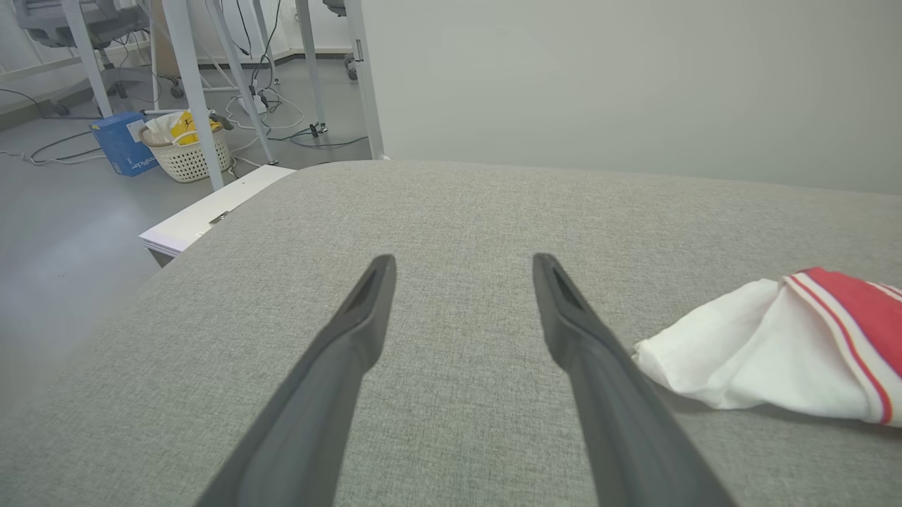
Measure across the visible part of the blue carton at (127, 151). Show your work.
Real size ≈ 21.8 cm
Endpoints: (115, 115), (136, 175)
Size in the image = √((136 − 115)² + (175 − 115)²) = 64 px
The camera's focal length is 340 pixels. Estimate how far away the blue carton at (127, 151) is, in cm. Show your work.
Distance = focal length × real size ÷ size in the image = 340 × 21.8 ÷ 64 = 115.8 cm
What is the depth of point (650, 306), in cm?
21.4
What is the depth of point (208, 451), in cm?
16.4
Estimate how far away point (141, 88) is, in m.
2.111
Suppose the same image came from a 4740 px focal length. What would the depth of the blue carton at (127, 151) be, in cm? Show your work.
Distance = focal length × real size ÷ size in the image = 4740 × 21.8 ÷ 64 = 1614.6 cm
